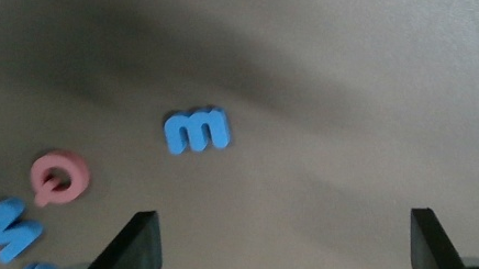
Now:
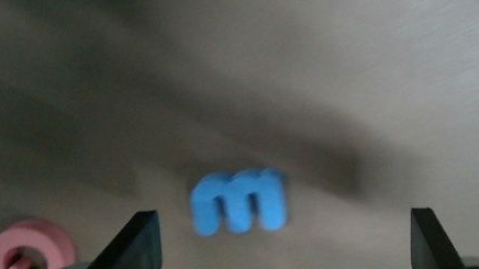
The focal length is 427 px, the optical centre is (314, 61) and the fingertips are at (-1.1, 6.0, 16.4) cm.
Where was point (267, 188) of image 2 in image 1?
[215, 120]
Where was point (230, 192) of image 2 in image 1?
[190, 124]
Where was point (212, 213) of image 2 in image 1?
[179, 139]
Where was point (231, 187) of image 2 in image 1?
[191, 120]
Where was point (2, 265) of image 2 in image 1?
[41, 180]
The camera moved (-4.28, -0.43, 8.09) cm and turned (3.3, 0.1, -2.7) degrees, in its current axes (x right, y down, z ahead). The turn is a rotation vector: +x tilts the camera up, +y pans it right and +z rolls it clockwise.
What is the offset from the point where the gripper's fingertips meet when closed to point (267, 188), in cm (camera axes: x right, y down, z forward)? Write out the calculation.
Match in image 1: (215, 120)
Lens distortion: small
With the camera's turn undone = (215, 120) rotated by (-3.3, -0.1, 2.7) degrees = (210, 140)
Shift in x = 210 - 267 = -57 px
Pixels from centre = 210 - 314 = -104 px
Depth = (focal length · move right - pixels from centre · move ahead) / shift = (427 · (-4.28) - (-104) · 8.09) / (-57) = (-1827.56 - (-841.36)) / (-57) = -986.2 / (-57) = 17.3 cm
Right of the camera = (x - centre x) · depth / focal length = (267 - 314) · 17.3 / 427 = -1.9 cm
Down from the camera = (y - centre y) · depth / focal length = (188 - 61) · 17.3 / 427 = 5.1 cm
Offset = (right, down, depth) - fingertips = (-1.9, 5.1, 17.3) - (-1.1, 6.0, 16.4) = (-0.8, -0.9, 0.9) cm
Between the fingers? maybe
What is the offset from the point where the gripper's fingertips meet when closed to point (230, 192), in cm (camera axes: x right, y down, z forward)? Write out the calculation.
Match in image 1: (190, 124)
Lens distortion: small
With the camera's turn undone = (190, 124) rotated by (-3.3, -0.1, 2.7) degrees = (185, 143)
Shift in y = 143 - 192 = -49 px
Pixels from centre = 143 - 61 = 82 px
Depth = (focal length · move down - pixels from centre · move ahead) / shift = (427 · (-0.43) - 82 · 8.09) / (-49) = (-183.61 - 663.38) / (-49) = -846.99 / (-49) = 17.3 cm
Right of the camera = (x - centre x) · depth / focal length = (230 - 314) · 17.3 / 427 = -3.4 cm
Down from the camera = (y - centre y) · depth / focal length = (192 - 61) · 17.3 / 427 = 5.3 cm
Offset = (right, down, depth) - fingertips = (-3.4, 5.3, 17.3) - (-1.1, 6.0, 16.4) = (-2.3, -0.7, 0.9) cm
Between the fingers? maybe
